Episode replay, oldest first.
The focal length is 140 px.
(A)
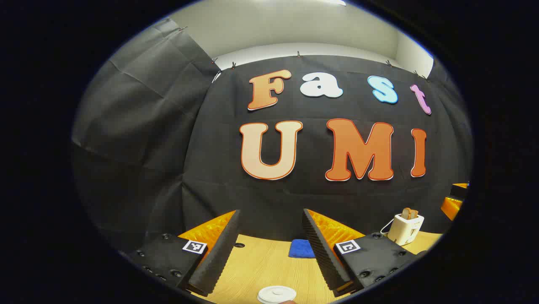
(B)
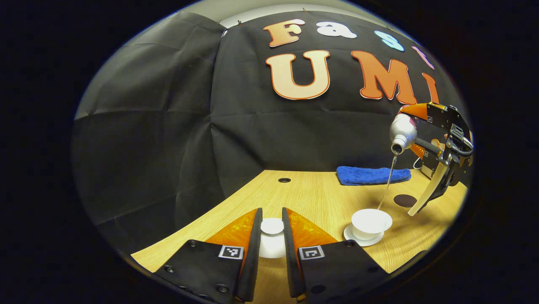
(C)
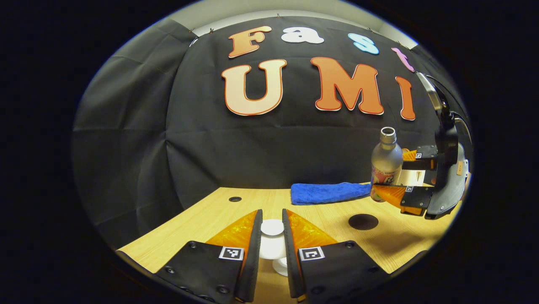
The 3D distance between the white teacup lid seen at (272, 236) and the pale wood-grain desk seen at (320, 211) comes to 0.400 m.
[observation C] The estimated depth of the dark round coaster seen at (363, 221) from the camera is 0.290 m.
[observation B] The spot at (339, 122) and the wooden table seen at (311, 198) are 0.408 m apart.
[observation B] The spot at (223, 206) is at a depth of 0.360 m.
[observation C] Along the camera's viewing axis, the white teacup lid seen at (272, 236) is 0.095 m out.
